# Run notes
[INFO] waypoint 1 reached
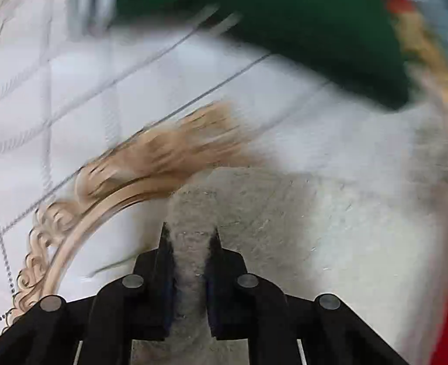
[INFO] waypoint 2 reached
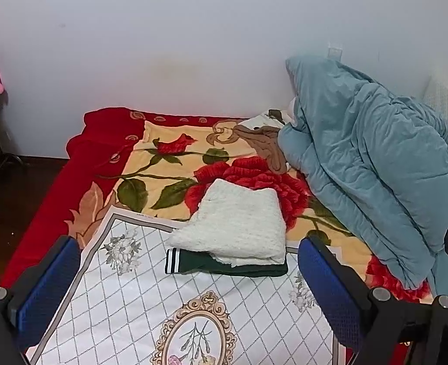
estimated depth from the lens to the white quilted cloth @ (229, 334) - 65.9 centimetres
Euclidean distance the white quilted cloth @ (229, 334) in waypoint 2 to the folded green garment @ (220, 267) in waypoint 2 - 20.4 centimetres
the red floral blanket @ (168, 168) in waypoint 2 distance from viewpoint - 111.8 centimetres
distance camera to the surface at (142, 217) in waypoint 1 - 18.5 centimetres
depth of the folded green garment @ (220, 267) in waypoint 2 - 76.6 centimetres
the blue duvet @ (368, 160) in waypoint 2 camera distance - 90.8 centimetres
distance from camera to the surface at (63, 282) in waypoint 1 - 16.1 centimetres
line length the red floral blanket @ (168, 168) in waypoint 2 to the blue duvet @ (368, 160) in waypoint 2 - 81.8 centimetres
